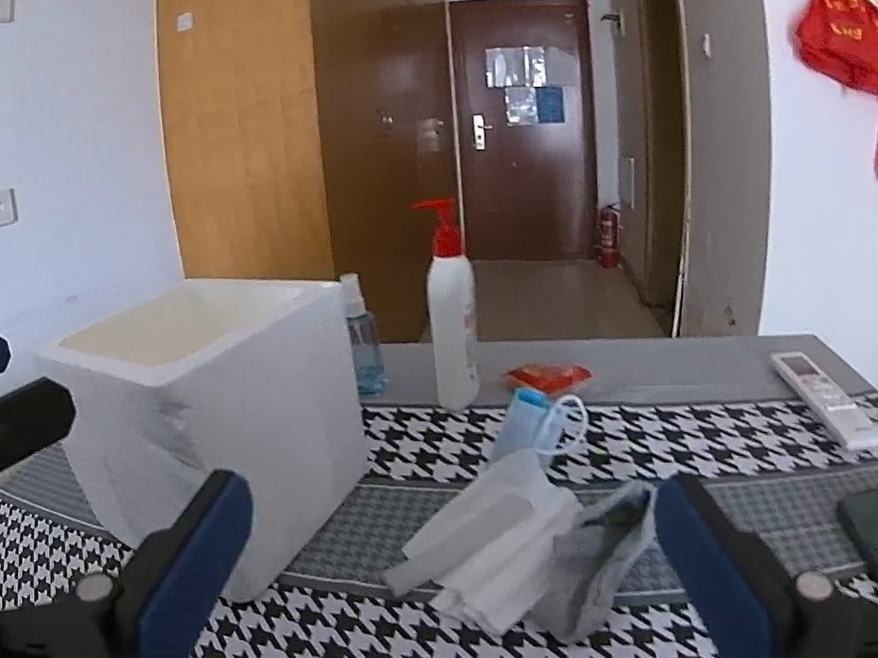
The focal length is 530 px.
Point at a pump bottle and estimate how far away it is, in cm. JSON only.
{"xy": [452, 329], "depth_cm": 47.9}
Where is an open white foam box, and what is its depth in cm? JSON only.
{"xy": [212, 407], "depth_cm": 25.3}
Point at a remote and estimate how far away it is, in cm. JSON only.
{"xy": [826, 400], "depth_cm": 40.8}
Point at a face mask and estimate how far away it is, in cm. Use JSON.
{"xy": [542, 419], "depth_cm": 33.7}
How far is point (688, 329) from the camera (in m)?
2.073
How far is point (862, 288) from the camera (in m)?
1.219
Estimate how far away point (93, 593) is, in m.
0.062
